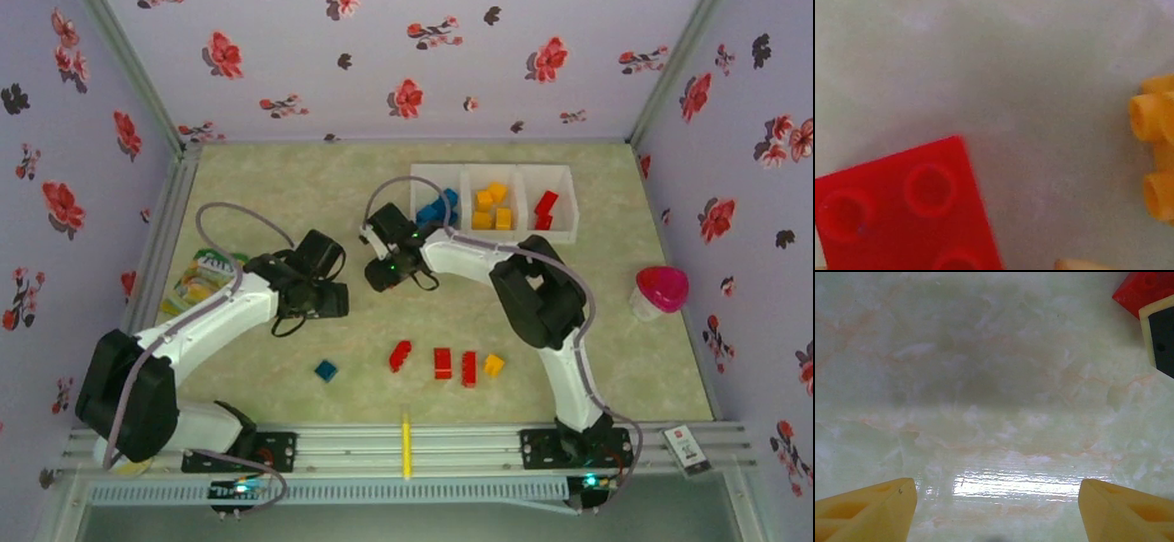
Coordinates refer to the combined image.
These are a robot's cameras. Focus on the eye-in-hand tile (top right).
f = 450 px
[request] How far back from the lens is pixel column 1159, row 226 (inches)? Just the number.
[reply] 4.1
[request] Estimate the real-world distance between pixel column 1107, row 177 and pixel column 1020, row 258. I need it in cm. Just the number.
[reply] 2.6
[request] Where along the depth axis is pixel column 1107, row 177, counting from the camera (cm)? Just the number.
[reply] 10.4
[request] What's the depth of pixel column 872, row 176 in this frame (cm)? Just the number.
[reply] 8.1
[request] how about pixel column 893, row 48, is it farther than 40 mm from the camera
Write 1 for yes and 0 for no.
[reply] 1
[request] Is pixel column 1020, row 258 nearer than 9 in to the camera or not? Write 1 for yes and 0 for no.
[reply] 1
